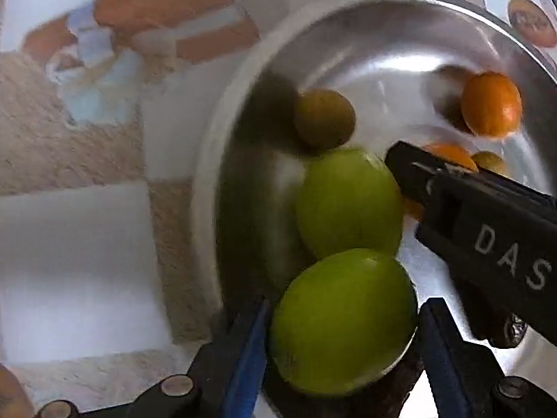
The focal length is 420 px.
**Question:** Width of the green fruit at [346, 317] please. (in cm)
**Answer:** Best guess: 4.3 cm.

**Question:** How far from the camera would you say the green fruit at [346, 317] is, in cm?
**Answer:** Estimated at 10.3 cm.

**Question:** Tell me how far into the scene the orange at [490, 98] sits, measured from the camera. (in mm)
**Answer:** Depth: 194 mm.

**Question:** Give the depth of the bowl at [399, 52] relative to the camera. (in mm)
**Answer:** Depth: 194 mm.

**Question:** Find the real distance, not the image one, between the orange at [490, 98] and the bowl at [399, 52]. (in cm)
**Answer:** Roughly 5.0 cm.

